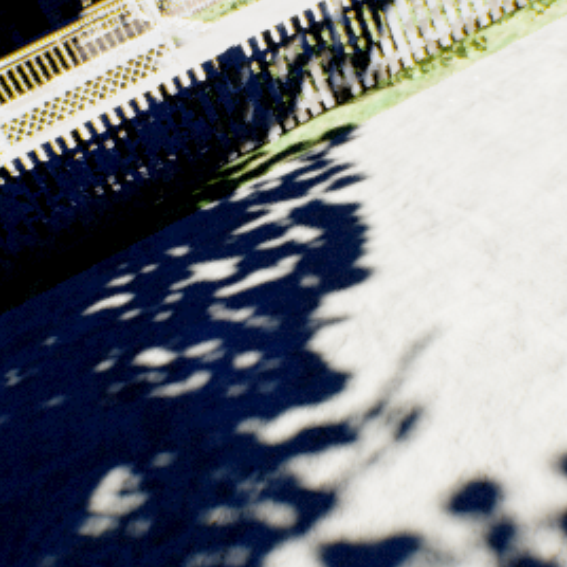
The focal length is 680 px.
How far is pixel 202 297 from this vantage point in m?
5.81

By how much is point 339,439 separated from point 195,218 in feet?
13.6

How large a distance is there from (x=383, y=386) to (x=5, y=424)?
125 inches

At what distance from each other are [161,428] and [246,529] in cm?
119

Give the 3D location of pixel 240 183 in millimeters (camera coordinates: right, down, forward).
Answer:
(-519, -1201, 7778)

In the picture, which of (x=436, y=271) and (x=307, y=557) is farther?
(x=436, y=271)

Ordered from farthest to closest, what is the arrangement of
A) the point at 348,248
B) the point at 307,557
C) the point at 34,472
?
1. the point at 348,248
2. the point at 34,472
3. the point at 307,557

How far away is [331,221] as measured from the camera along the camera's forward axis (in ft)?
19.6

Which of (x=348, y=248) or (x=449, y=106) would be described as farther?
(x=449, y=106)

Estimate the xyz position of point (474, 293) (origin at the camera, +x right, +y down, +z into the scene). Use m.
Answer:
(1.19, 0.03, 4.32)

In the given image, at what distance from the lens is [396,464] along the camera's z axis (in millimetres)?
3485

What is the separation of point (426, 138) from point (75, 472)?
4.35 metres

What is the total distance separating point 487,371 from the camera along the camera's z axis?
3.73 m

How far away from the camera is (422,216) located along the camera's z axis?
5371 mm

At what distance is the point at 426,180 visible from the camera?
5845 mm

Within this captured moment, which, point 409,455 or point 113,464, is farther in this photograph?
point 113,464

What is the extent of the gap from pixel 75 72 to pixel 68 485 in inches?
563

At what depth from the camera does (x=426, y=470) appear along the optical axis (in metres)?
3.38

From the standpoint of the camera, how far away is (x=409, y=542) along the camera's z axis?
3.11 metres

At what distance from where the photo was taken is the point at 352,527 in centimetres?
330

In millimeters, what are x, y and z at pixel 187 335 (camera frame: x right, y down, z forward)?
(-770, 380, 5387)

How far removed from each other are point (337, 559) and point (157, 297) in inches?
137

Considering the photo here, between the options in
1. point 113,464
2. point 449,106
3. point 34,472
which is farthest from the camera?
point 449,106
